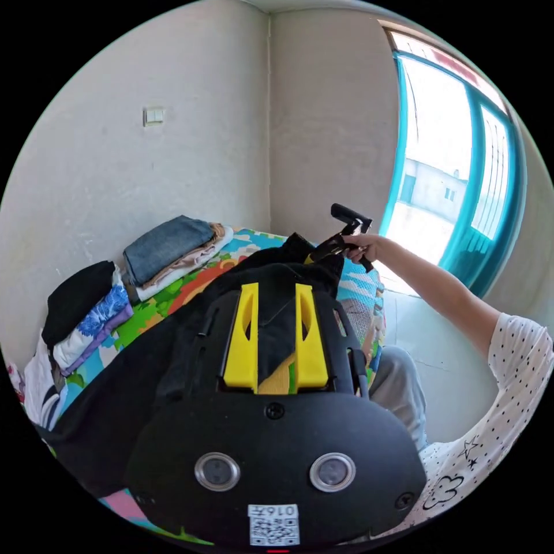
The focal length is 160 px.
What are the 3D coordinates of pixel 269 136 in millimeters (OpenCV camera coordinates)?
(-88, -1486, 1253)

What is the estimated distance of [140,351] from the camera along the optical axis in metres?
0.338

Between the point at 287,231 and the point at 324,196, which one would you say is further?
the point at 287,231

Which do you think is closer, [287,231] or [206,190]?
[206,190]

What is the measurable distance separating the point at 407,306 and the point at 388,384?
1.523 meters

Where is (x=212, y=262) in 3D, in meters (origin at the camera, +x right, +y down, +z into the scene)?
(-0.314, -0.097, 0.735)

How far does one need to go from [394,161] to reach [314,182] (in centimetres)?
81.1

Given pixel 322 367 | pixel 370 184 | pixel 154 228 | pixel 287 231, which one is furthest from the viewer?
pixel 287 231

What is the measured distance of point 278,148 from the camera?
131.7cm

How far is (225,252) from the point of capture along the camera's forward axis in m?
0.790

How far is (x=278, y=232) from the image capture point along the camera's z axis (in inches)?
77.93

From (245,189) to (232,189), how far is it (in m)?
0.169

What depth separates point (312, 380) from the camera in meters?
0.061

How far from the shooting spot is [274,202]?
1.741 meters

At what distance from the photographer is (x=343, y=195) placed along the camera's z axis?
1388mm

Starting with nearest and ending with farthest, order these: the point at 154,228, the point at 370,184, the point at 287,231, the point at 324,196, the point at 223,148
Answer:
the point at 154,228
the point at 223,148
the point at 370,184
the point at 324,196
the point at 287,231

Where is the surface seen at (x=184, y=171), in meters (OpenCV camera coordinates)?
(-0.629, -0.742, 0.826)

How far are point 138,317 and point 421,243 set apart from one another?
2356mm

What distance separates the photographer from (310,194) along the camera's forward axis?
59.78 inches

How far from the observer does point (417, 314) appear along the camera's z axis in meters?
1.344

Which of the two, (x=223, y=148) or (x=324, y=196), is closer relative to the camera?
(x=223, y=148)

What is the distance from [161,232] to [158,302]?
39.1cm

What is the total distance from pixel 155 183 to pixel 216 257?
0.651m
